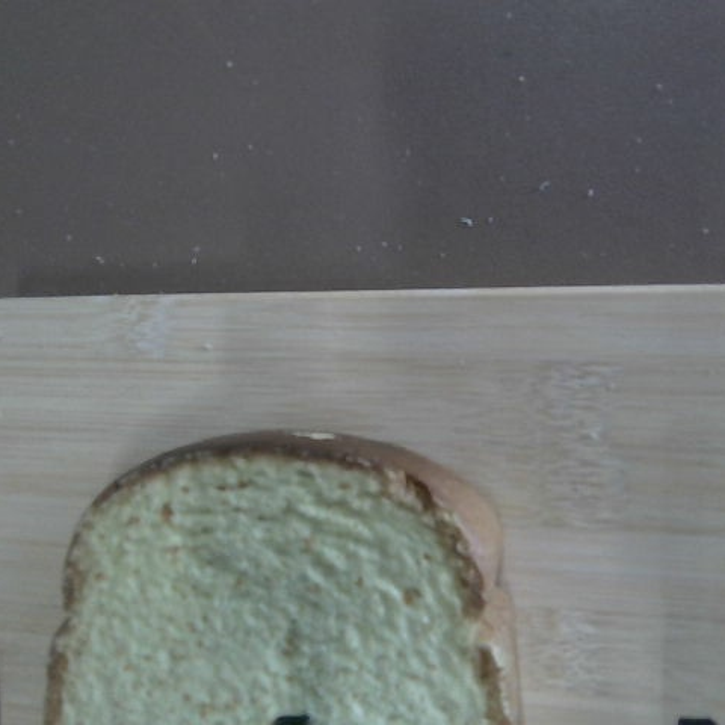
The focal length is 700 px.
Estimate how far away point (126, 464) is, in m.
0.185
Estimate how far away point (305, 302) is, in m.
0.175
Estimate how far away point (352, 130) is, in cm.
18.8
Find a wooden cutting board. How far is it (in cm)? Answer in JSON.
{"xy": [691, 453], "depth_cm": 15.6}
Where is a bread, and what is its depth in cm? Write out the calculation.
Position in the image: (260, 577)
Opposite edges: (65, 578), (496, 578)
Apparent size = 496 − 65 = 431 px
True size ≈ 10.4 cm
Distance = focal length × true size ÷ apparent size = 700 × 10.4 ÷ 431 = 16.9 cm
